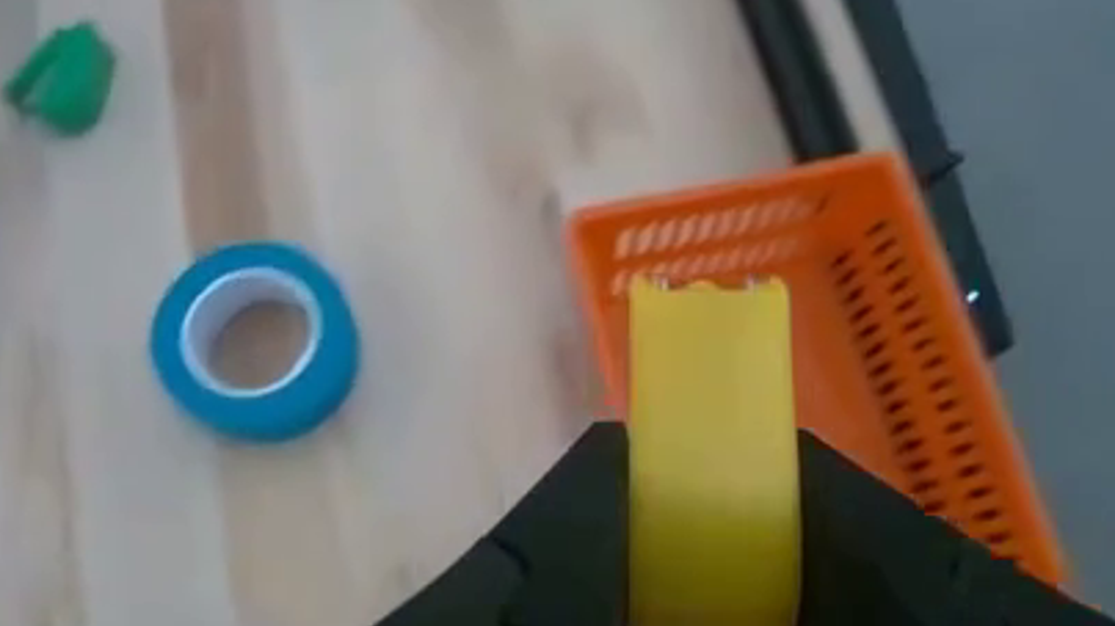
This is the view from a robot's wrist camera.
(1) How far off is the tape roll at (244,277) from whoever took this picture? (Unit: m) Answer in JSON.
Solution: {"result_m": 0.288}
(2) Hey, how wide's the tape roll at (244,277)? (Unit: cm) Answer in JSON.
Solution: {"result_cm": 6.5}
